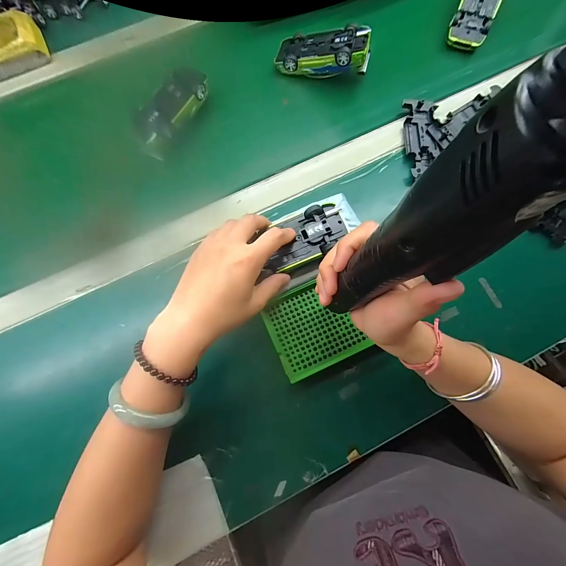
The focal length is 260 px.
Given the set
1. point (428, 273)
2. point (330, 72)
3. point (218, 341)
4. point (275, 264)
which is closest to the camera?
point (428, 273)

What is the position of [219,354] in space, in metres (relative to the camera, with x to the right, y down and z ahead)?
(-0.077, 0.086, 0.317)

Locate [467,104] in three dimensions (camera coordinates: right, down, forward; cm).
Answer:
(26.1, -25.2, 37.3)

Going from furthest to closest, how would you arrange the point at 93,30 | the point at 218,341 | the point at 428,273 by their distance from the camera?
the point at 93,30
the point at 218,341
the point at 428,273

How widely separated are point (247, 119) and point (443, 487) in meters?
0.48

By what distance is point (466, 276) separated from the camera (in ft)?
1.04

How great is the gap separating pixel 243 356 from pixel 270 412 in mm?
76

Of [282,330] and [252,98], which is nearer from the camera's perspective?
[282,330]

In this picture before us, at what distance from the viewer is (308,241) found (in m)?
0.28

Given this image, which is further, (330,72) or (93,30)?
(93,30)

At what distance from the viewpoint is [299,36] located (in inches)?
15.18

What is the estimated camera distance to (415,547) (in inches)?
6.68

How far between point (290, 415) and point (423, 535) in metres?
0.18

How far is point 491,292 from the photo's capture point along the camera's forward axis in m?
0.31

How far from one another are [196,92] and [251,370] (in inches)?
14.86

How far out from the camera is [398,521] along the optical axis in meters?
0.18

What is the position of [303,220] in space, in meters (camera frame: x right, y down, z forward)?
(0.022, -0.068, 0.285)

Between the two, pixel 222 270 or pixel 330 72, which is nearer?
pixel 222 270

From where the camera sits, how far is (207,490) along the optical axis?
0.895ft

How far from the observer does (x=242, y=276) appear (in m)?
0.22

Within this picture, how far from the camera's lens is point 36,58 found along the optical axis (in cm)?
39.3

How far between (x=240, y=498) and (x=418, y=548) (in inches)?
7.16

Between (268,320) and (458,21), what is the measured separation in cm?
51.9
